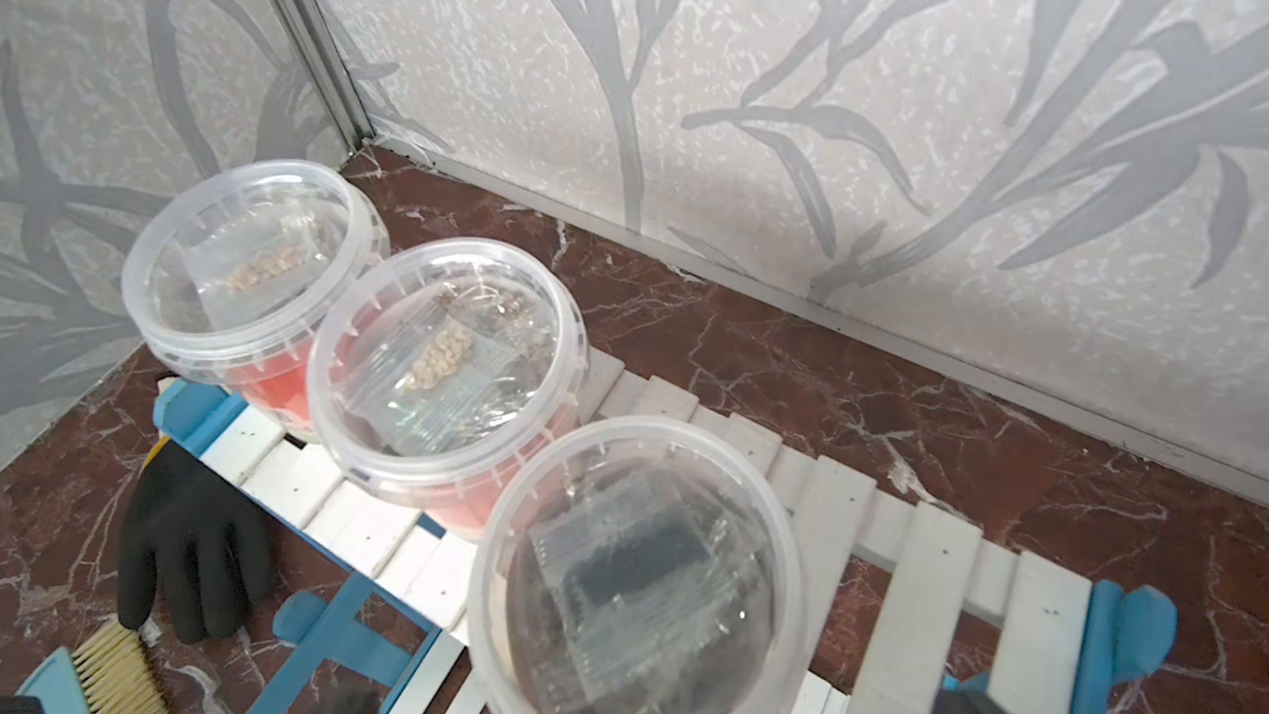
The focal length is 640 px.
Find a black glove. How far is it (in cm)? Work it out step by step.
Position in the image: (194, 527)
Edges: (122, 528), (272, 565)
Size in pixels = √((272 − 122)² + (565 − 528)²) = 154 px
True size ≈ 11.9 cm
Distance from the camera = focal length × true size / size in pixels = 640 × 11.9 / 154 = 49.5 cm
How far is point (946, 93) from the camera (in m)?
0.427
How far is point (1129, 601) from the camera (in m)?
0.175
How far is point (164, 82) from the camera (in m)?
0.612
